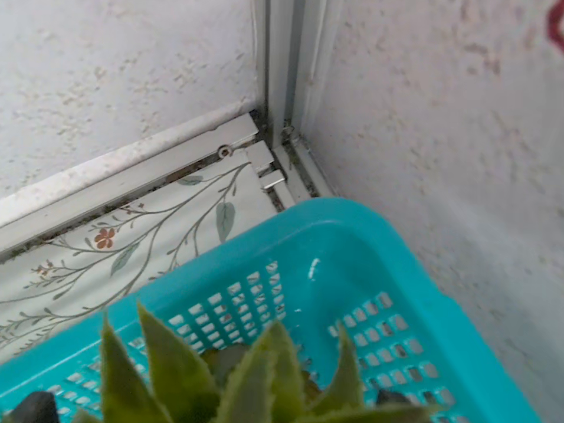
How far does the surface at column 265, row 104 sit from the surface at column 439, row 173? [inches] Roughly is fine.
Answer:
Looks like 6 inches.
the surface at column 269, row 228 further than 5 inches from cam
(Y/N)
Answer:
Y.
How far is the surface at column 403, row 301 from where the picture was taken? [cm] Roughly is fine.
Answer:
Somewhere near 19 centimeters.
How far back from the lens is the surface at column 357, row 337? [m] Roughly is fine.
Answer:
About 0.24 meters from the camera.
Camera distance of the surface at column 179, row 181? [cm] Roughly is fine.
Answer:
The camera is 31 centimeters from the surface at column 179, row 181.
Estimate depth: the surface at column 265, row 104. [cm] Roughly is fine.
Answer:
Depth: 34 centimeters.
